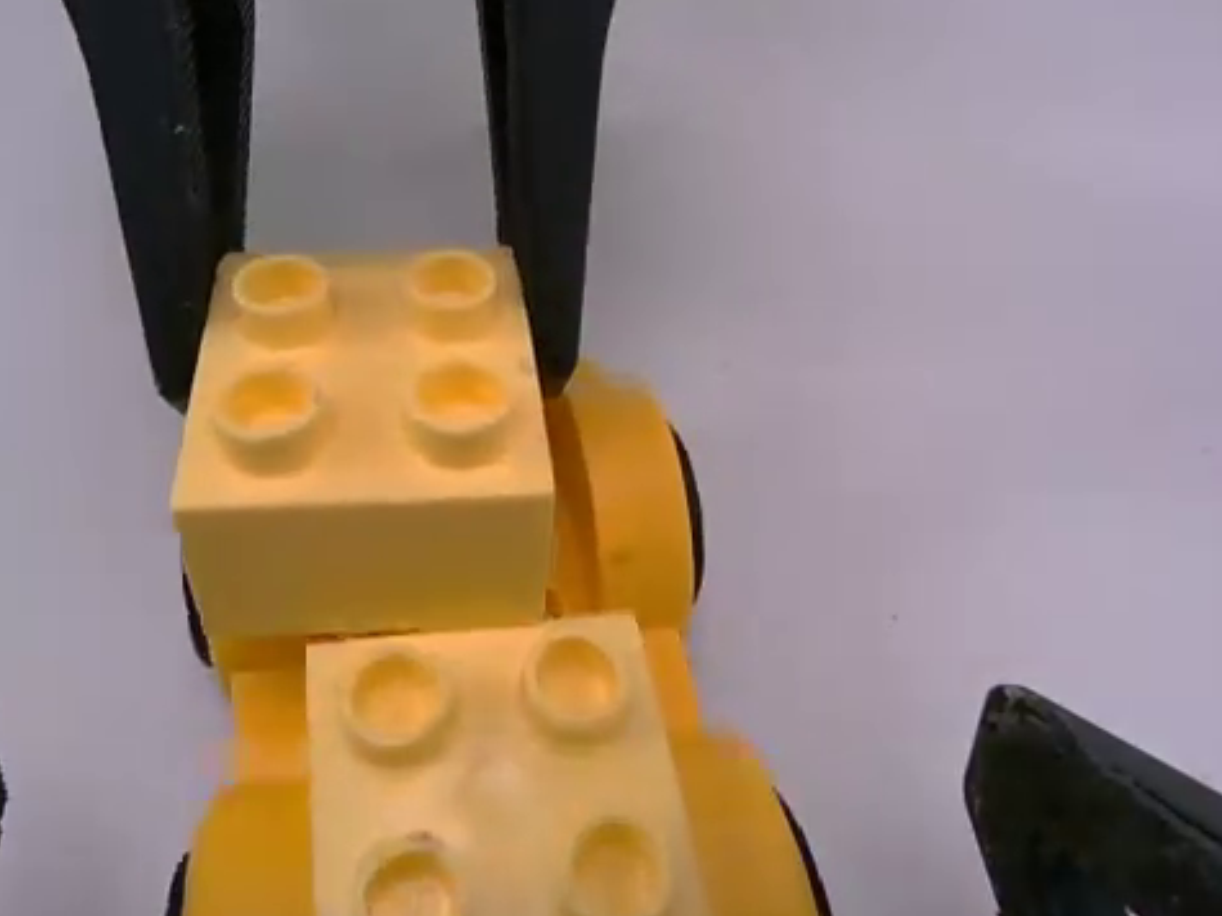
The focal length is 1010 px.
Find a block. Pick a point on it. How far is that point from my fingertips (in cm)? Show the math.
Where the fingertips would meet: pixel (481, 750), depth ~ 9.5 cm
Block: pixel (364, 490), depth ~ 8.6 cm
Forward = object depth - fingertip depth = 8.6 - 9.5 = -0.9 cm
Right of the fingertips ~ -1.0 cm
Down from the fingertips ~ -2.6 cm
Total distance = sqrt(forward**2 + right**2 + down**2) = sqrt((-0.9)**2 + (-1.0)**2 + (-2.6)**2) = 2.9 cm
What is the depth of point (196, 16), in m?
0.116
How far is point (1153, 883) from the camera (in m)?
0.069
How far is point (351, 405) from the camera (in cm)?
9.2
